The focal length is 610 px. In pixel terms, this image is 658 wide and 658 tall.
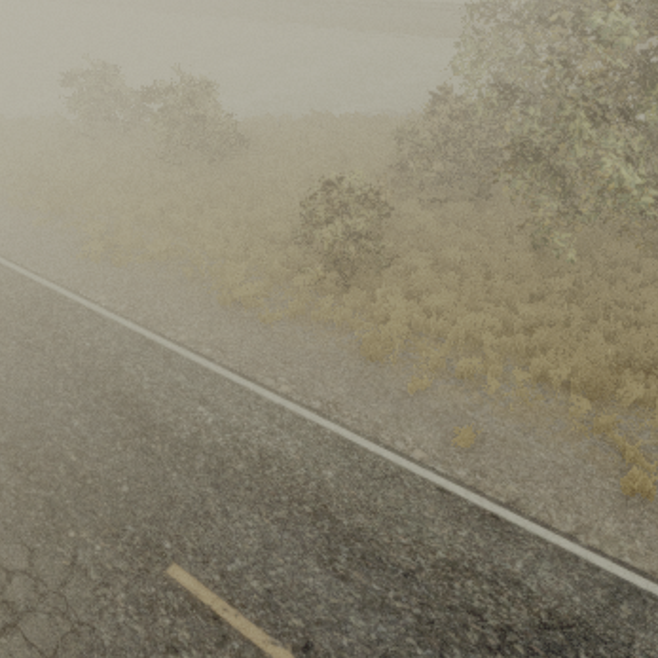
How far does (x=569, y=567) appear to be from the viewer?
9.18 meters

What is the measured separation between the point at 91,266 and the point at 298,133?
9.63 meters

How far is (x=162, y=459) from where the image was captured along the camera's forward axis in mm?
10723

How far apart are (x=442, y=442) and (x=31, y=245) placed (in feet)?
43.3

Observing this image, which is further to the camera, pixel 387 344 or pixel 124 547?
pixel 387 344

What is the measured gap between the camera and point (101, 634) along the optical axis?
8489 millimetres

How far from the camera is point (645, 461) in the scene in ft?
34.4

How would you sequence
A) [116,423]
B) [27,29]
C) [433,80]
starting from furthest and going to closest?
[27,29]
[433,80]
[116,423]

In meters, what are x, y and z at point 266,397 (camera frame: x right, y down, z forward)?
(-1.25, 1.27, 11.96)

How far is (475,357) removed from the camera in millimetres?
12161

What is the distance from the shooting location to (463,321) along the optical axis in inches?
530

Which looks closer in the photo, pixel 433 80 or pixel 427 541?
pixel 427 541

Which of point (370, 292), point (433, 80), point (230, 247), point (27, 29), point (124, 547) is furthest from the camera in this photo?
point (27, 29)

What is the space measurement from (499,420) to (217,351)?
5.93 meters

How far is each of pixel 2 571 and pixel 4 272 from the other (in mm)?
9309

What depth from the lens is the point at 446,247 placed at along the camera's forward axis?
1597 centimetres

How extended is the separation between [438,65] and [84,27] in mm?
31738

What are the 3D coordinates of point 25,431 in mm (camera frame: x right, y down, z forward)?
(-5737, 1882, 11303)

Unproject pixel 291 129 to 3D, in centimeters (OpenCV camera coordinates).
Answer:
(-153, -797, 2332)

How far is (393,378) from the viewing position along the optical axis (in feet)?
40.9

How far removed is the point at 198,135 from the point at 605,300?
44.9ft

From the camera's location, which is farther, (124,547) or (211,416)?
(211,416)

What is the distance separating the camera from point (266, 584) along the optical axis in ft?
29.4
